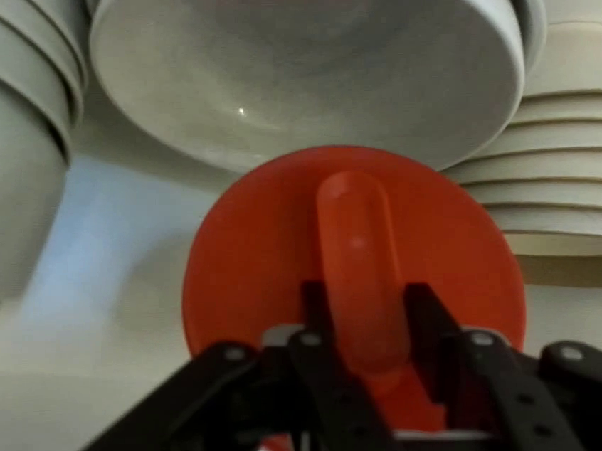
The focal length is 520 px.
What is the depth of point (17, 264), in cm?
20.1
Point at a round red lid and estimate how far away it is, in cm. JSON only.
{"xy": [258, 242], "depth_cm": 17.8}
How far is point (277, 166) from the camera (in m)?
0.189
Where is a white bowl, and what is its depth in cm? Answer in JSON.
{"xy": [308, 93], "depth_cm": 25.5}
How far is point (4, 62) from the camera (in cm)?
17.7
